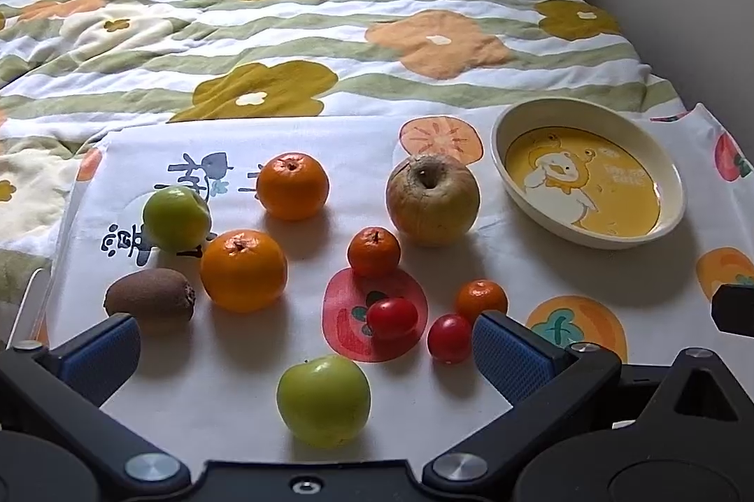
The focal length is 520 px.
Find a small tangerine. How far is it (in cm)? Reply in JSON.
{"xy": [373, 250], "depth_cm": 37.3}
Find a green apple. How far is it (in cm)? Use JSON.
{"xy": [322, 400], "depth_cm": 27.4}
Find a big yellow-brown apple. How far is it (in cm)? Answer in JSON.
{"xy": [432, 199], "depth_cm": 36.7}
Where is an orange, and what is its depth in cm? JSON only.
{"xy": [292, 186], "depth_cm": 40.9}
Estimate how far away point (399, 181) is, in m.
0.387
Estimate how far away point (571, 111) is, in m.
0.491
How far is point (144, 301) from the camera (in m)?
0.340
